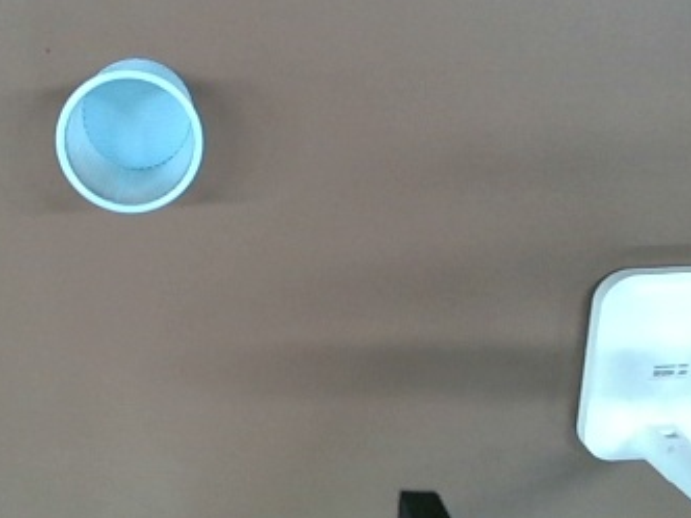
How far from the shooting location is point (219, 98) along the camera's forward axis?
575 millimetres

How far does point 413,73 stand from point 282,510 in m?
0.384

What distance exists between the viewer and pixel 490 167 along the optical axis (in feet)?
2.074

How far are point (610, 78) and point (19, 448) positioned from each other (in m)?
0.548

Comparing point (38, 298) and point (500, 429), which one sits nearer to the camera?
point (38, 298)

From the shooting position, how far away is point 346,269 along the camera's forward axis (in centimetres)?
63.9

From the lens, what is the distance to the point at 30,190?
22.49 inches

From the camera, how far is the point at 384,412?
0.689 meters

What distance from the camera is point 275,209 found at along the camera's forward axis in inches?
24.08

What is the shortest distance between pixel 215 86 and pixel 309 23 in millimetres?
80

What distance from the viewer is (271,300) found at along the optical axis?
63.7 cm

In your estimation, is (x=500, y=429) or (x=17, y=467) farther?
(x=500, y=429)

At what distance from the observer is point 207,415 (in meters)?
0.661

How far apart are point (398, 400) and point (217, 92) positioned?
296 millimetres

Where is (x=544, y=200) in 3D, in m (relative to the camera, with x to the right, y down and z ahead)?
(0.151, -0.046, 0.650)

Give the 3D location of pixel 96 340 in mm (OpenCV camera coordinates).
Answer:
(-197, 65, 621)

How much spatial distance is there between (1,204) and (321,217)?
0.795 feet

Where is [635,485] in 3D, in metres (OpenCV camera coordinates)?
(0.250, 0.198, 0.759)

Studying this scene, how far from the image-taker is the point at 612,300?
67.2cm

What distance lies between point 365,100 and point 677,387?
13.94 inches

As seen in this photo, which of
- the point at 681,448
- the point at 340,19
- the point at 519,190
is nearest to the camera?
the point at 340,19

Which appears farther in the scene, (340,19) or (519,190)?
(519,190)

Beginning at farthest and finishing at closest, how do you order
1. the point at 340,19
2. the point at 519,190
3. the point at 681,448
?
1. the point at 681,448
2. the point at 519,190
3. the point at 340,19
